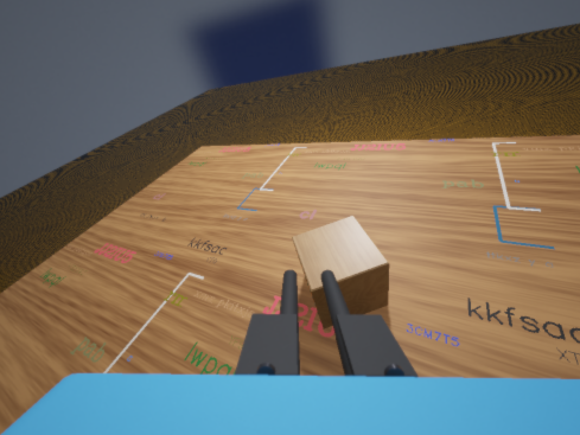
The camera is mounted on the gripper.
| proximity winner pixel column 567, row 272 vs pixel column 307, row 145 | pixel column 567, row 272 |
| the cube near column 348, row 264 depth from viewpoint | 18 cm |
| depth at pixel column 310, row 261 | 20 cm |
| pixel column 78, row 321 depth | 29 cm |
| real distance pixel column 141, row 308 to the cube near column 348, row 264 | 25 cm |
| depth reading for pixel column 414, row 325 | 20 cm |
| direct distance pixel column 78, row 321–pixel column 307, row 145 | 45 cm |
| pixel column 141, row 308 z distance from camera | 28 cm |
